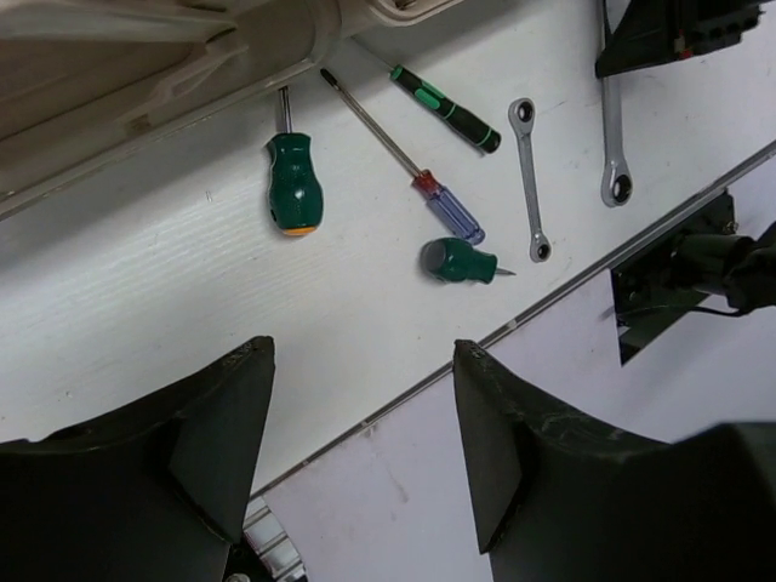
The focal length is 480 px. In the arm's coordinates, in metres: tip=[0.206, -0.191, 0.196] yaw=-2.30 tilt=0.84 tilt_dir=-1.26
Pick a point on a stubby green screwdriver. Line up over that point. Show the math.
Stubby green screwdriver: at (295, 182)
Going straight down, the gripper lands at: (234, 274)
Gap right in the image ≈ 0.033 m
Gap up in the image ≈ 0.058 m
Image right, in the arm's axes = (cos(yaw), sin(yaw)) = (cos(-2.30), sin(-2.30)) = (-0.666, -0.746)
Image up, in the arm's axes = (-sin(yaw), cos(yaw)) = (0.746, -0.666)
Move = gap right × image right + gap up × image up = 0.033 × (-0.666, -0.746) + 0.058 × (0.746, -0.666) = (0.021, -0.063) m
New position = tip + move = (0.206, -0.191) + (0.021, -0.063) = (0.227, -0.254) m
Distance to move = √(0.021² + (-0.063)²) = 0.066 m
Lined up before moving (within 0.02 m)? 0.066 ≥ 0.02, so no
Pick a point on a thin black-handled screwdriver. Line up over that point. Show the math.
Thin black-handled screwdriver: at (449, 109)
Going straight down, the gripper lands at: (234, 274)
Gap right in the image ≈ 0.155 m
Gap up in the image ≈ 0.113 m
Image right, in the arm's axes = (cos(yaw), sin(yaw)) = (cos(-2.30), sin(-2.30)) = (-0.666, -0.746)
Image up, in the arm's axes = (-sin(yaw), cos(yaw)) = (0.746, -0.666)
Move = gap right × image right + gap up × image up = 0.155 × (-0.666, -0.746) + 0.113 × (0.746, -0.666) = (-0.019, -0.191) m
New position = tip + move = (0.206, -0.191) + (-0.019, -0.191) = (0.187, -0.382) m
Distance to move = √((-0.019)² + (-0.191)²) = 0.192 m
Lined up before moving (within 0.02 m)? 0.192 ≥ 0.02, so no
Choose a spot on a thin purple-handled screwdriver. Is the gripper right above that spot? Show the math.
Thin purple-handled screwdriver: at (451, 209)
Going straight down, the gripper lands at: (234, 274)
Gap right in the image ≈ 0.162 m
Gap up in the image ≈ 0.041 m
Image right, in the arm's axes = (cos(yaw), sin(yaw)) = (cos(-2.30), sin(-2.30)) = (-0.666, -0.746)
Image up, in the arm's axes = (-sin(yaw), cos(yaw)) = (0.746, -0.666)
Move = gap right × image right + gap up × image up = 0.162 × (-0.666, -0.746) + 0.041 × (0.746, -0.666) = (-0.077, -0.148) m
New position = tip + move = (0.206, -0.191) + (-0.077, -0.148) = (0.129, -0.339) m
Distance to move = √((-0.077)² + (-0.148)²) = 0.167 m
Lined up (within 0.02 m)? 0.167 ≥ 0.02, so no
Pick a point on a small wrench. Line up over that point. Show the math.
Small wrench: at (529, 182)
Going straight down, the gripper lands at: (234, 274)
Gap right in the image ≈ 0.248 m
Gap up in the image ≈ 0.063 m
Image right, in the arm's axes = (cos(yaw), sin(yaw)) = (cos(-2.30), sin(-2.30)) = (-0.666, -0.746)
Image up, in the arm's axes = (-sin(yaw), cos(yaw)) = (0.746, -0.666)
Move = gap right × image right + gap up × image up = 0.248 × (-0.666, -0.746) + 0.063 × (0.746, -0.666) = (-0.118, -0.227) m
New position = tip + move = (0.206, -0.191) + (-0.118, -0.227) = (0.088, -0.418) m
Distance to move = √((-0.118)² + (-0.227)²) = 0.256 m
Lined up before moving (within 0.02 m)? 0.256 ≥ 0.02, so no
